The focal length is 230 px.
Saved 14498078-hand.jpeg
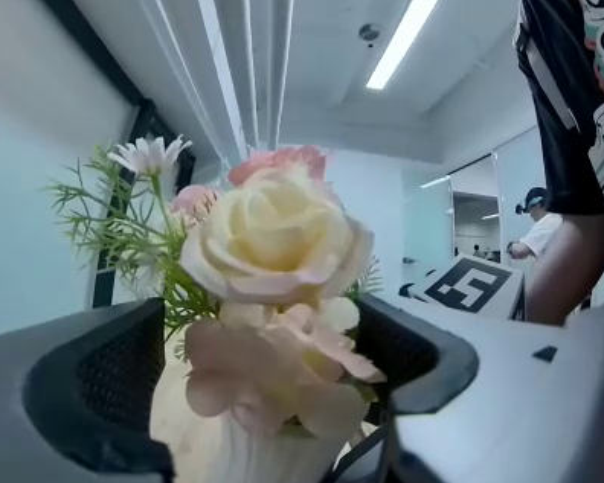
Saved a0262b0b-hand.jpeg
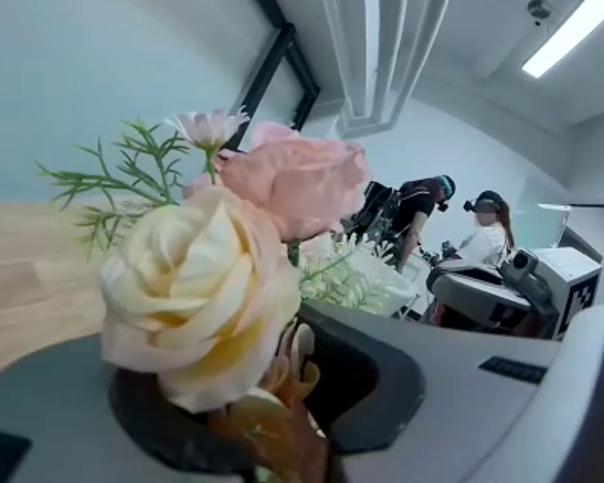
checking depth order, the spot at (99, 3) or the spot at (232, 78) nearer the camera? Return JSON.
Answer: {"estimate": "spot at (99, 3)"}
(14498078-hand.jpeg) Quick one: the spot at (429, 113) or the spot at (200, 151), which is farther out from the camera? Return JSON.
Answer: {"estimate": "spot at (429, 113)"}
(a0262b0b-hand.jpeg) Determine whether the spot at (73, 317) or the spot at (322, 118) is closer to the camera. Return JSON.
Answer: {"estimate": "spot at (73, 317)"}
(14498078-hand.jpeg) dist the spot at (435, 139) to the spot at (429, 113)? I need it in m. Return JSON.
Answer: {"estimate_m": 0.48}
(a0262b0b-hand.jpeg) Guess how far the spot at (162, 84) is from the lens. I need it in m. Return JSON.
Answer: {"estimate_m": 0.67}
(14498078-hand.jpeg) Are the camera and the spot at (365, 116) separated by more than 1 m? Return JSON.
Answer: {"estimate": true}
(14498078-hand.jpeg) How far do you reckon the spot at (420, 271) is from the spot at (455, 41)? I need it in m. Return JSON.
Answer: {"estimate_m": 3.10}
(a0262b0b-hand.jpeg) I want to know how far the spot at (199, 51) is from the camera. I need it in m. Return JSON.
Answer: {"estimate_m": 0.71}
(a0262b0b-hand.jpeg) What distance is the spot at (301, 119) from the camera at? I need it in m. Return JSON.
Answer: {"estimate_m": 1.96}
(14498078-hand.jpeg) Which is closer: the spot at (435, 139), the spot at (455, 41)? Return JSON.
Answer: {"estimate": "spot at (455, 41)"}
